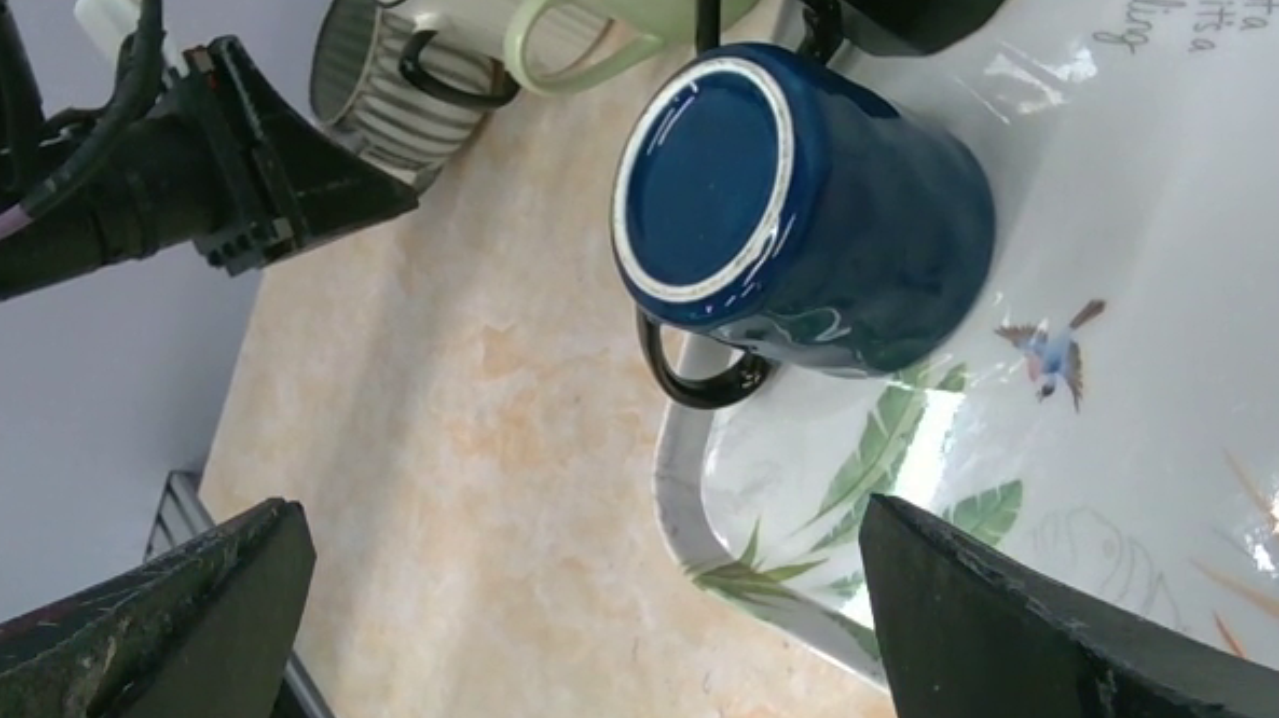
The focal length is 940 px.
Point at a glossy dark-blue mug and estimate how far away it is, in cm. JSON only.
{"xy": [801, 199], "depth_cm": 23.6}
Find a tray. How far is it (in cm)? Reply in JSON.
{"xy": [1228, 100], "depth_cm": 24.3}
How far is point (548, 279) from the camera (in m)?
0.458
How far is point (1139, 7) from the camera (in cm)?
26.3
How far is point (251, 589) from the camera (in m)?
0.123
